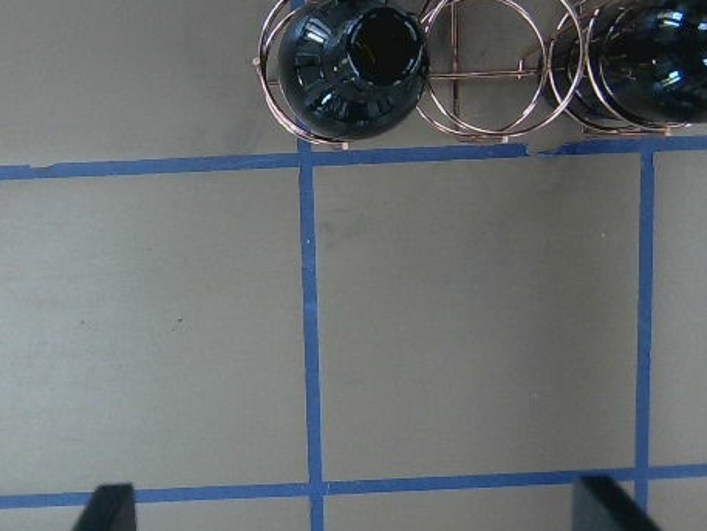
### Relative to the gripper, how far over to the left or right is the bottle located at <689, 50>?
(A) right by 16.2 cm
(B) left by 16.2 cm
(A) right by 16.2 cm

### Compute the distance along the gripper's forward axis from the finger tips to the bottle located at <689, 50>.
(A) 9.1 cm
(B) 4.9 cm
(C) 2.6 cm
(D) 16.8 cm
(D) 16.8 cm

